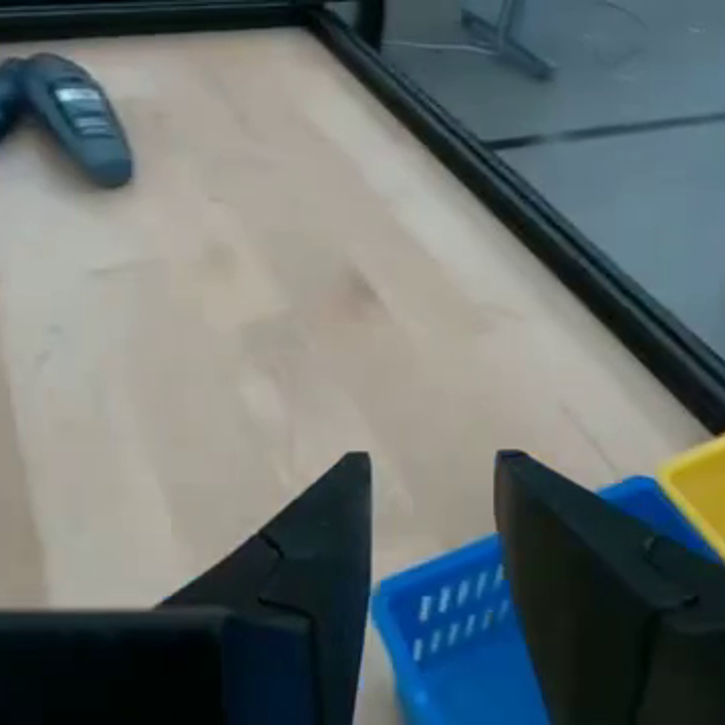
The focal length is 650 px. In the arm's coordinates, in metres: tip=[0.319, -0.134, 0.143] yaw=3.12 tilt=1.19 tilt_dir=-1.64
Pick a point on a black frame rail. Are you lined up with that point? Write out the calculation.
Black frame rail: at (510, 198)
Going straight down, the gripper lands: below the picture
Gap right in the picture ≈ 0.092 m
Gap up in the picture ≈ 0.312 m
Picture right, in the arm's axes = (cos(yaw), sin(yaw)) = (cos(3.12), sin(3.12)) = (-1.000, 0.022)
Picture up, in the arm's axes = (-sin(yaw), cos(yaw)) = (-0.022, -1.000)
Move = gap right · picture right + gap up · picture up = 0.092 · (-1.000, 0.022) + 0.312 · (-0.022, -1.000) = (-0.099, -0.310) m
Goal = tip + move = (0.319, -0.134) + (-0.099, -0.310) = (0.220, -0.444) m
Length of the move = √((-0.099)² + (-0.310)²) = 0.325 m
Lined up (within 0.02 m)? 0.325 ≥ 0.02, so no
